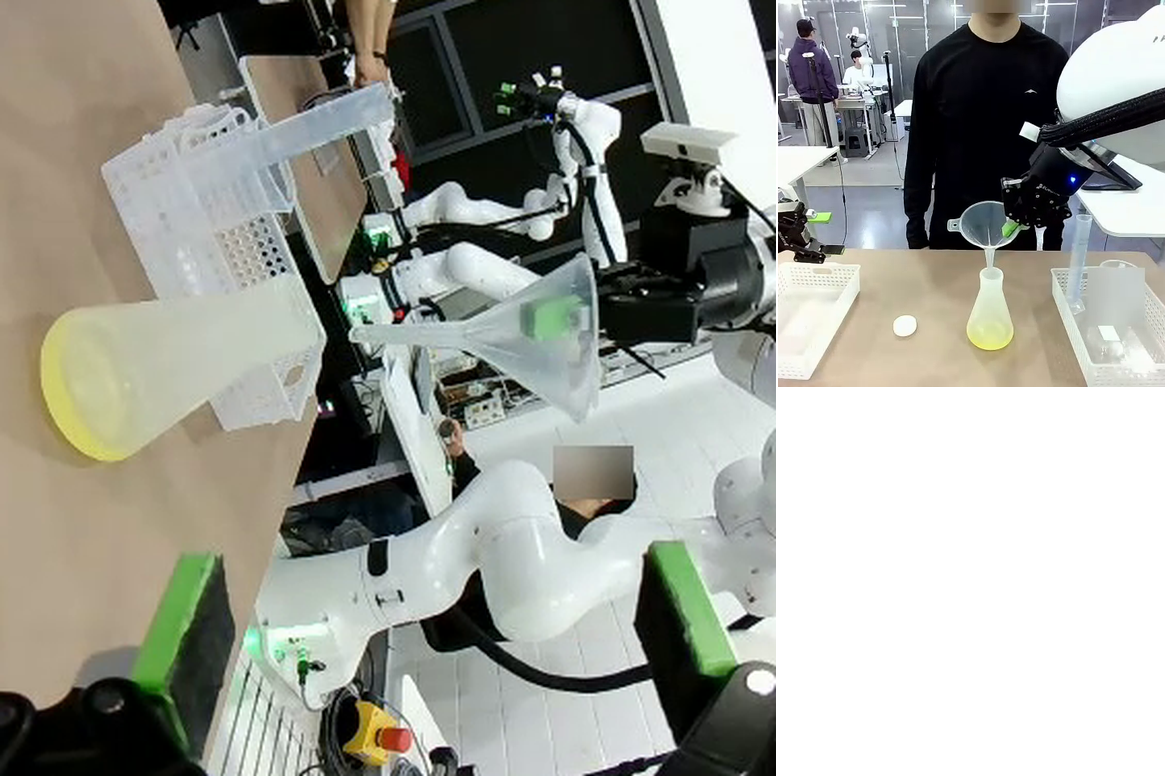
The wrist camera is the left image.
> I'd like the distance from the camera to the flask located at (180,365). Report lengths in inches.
17.2in
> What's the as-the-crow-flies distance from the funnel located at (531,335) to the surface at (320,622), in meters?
0.568m
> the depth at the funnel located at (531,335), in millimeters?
446mm
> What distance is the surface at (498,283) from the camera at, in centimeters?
184.7cm
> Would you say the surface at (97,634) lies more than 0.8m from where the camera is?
no
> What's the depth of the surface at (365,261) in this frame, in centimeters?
237.2cm
